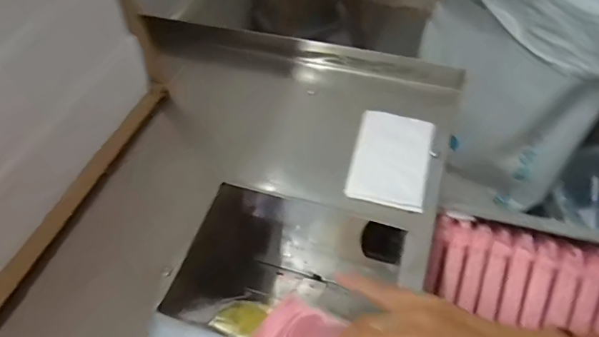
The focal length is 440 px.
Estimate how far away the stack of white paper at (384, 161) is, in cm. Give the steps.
Opposite edges: (402, 116), (382, 205)
Physical size ≈ 8.4 cm
Size in pixels = √((402 − 382)² + (205 − 116)²) = 91 px
Depth = focal length × physical size / size in pixels = 440 × 8.4 / 91 = 40.6 cm
